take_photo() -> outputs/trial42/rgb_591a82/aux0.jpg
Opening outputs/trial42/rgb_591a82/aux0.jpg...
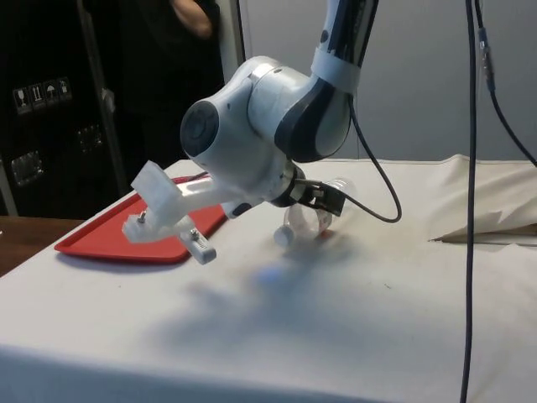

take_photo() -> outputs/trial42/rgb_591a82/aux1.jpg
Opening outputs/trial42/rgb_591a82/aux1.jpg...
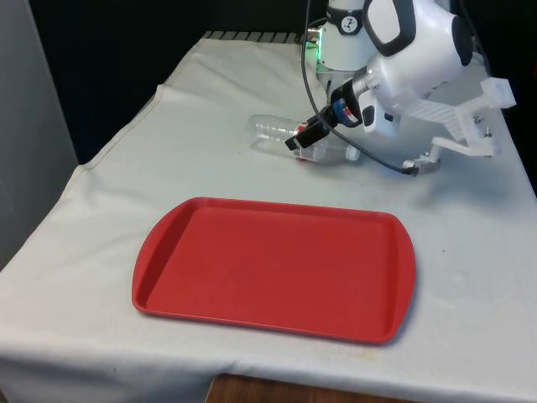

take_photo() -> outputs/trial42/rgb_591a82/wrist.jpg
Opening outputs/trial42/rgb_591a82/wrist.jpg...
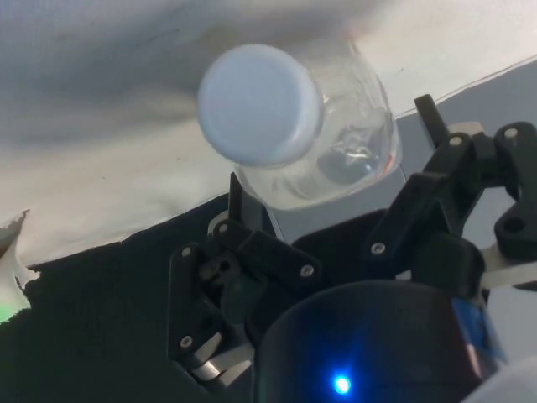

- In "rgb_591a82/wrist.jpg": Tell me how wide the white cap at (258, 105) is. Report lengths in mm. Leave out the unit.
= 34
